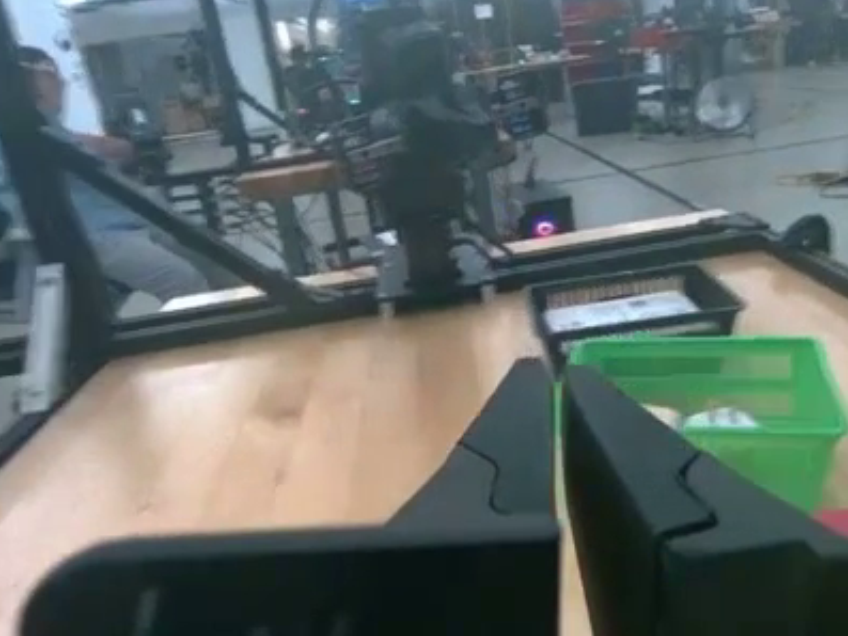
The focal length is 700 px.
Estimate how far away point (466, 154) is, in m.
0.542
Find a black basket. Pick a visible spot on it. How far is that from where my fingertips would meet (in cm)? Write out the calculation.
Where the fingertips would meet: at (579, 403), depth ~ 10.9 cm
Black basket: at (682, 278), depth ~ 59.2 cm
Forward = object depth - fingertip depth = 59.2 - 10.9 = 48.3 cm
Right of the fingertips ~ 13.4 cm
Down from the fingertips ~ -2.5 cm
Total distance = sqrt(forward**2 + right**2 + down**2) = sqrt(48.3**2 + 13.4**2 + (-2.5)**2) = 50.2 cm
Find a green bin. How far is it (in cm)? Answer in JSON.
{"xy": [759, 374], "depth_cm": 44.3}
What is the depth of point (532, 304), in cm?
57.1
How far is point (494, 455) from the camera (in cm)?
7.2
